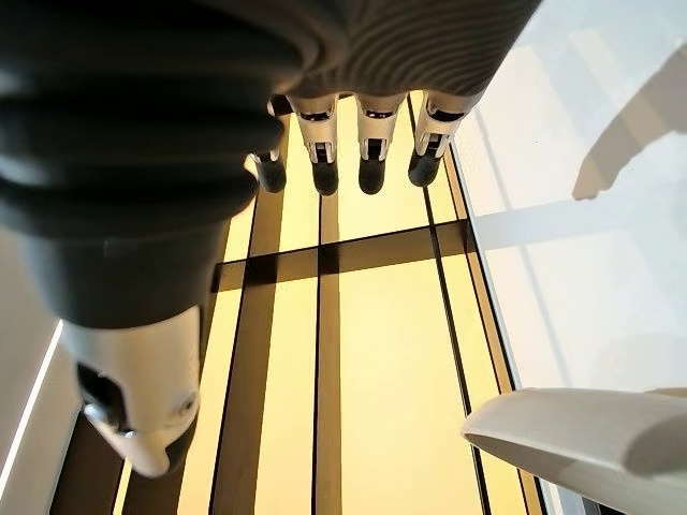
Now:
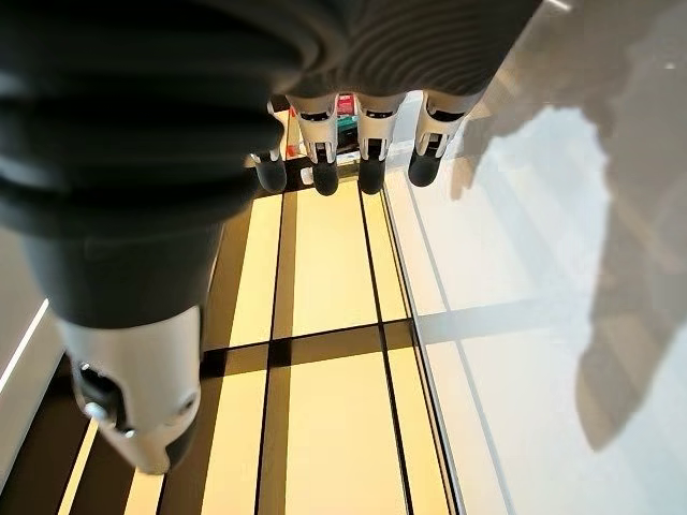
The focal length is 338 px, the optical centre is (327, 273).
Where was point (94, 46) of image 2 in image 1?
on the gripper
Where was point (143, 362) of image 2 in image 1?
on the gripper
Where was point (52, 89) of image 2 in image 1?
on the gripper
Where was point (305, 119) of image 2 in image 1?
on the gripper
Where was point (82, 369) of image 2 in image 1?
on the gripper
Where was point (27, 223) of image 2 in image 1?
on the gripper
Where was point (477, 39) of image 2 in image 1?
on the gripper
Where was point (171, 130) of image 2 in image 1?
on the gripper
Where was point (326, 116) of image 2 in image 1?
on the gripper
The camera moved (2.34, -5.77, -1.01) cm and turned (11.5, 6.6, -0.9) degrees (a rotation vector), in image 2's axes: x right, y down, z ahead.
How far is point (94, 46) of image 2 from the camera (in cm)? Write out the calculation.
Same point in image 1: it moves with the camera, so can't triangulate
Depth ≈ 4.4 cm
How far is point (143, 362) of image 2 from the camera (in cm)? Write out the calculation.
Same point in image 1: it moves with the camera, so can't triangulate
Depth ≈ 7.1 cm
